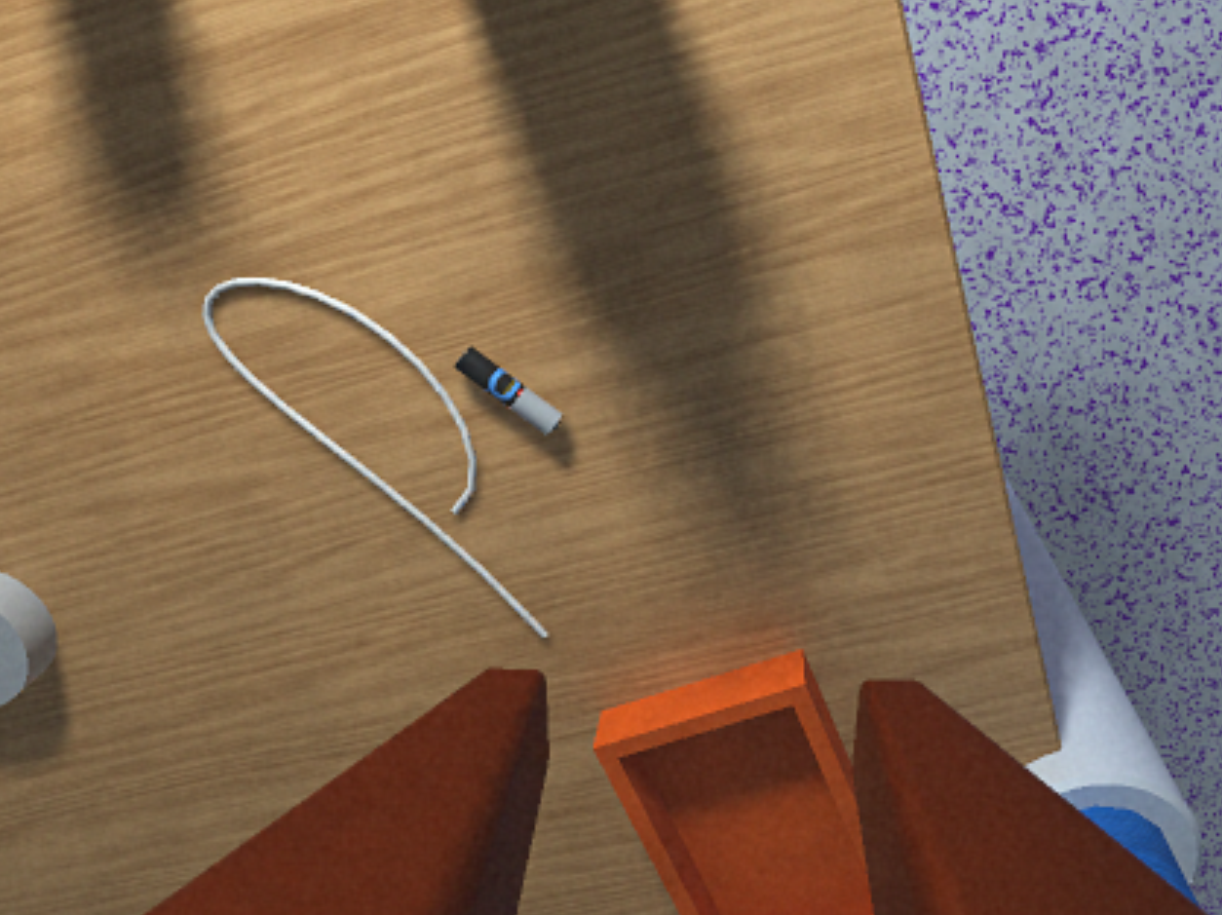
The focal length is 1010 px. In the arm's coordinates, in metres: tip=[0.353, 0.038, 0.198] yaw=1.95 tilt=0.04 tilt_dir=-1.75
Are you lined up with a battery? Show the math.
Battery: at (510, 390)
Where the gripper would land: (741, 266)
Gap right in the image ≈ -0.086 m
Gap up in the image ≈ -0.050 m
Image right, in the arm's axes = (cos(yaw), sin(yaw)) = (cos(1.95), sin(1.95)) = (-0.370, 0.929)
Image up, in the arm's axes = (-sin(yaw), cos(yaw)) = (-0.929, -0.370)
Move = gap right × image right + gap up × image up = -0.086 × (-0.370, 0.929) + (-0.050) × (-0.929, -0.370) = (0.078, -0.061) m
Goal = tip + move = (0.353, 0.038) + (0.078, -0.061) = (0.431, -0.023) m
Distance to move = √(0.078² + (-0.061)²) = 0.099 m
Lined up (within 0.02 m)? 0.099 ≥ 0.02, so no
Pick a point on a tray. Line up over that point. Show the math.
Tray: at (749, 819)
Where the gripper would land: (741, 266)
Gap right in the image ≈ 0.014 m
Gap up in the image ≈ -0.254 m
Image right, in the arm's axes = (cos(yaw), sin(yaw)) = (cos(1.95), sin(1.95)) = (-0.370, 0.929)
Image up, in the arm's axes = (-sin(yaw), cos(yaw)) = (-0.929, -0.370)
Move = gap right × image right + gap up × image up = 0.014 × (-0.370, 0.929) + (-0.254) × (-0.929, -0.370) = (0.231, 0.107) m
Goal = tip + move = (0.353, 0.038) + (0.231, 0.107) = (0.584, 0.145) m
Distance to move = √(0.231² + 0.107²) = 0.255 m
Lined up before the move (within 0.02 m)? 0.255 ≥ 0.02, so no
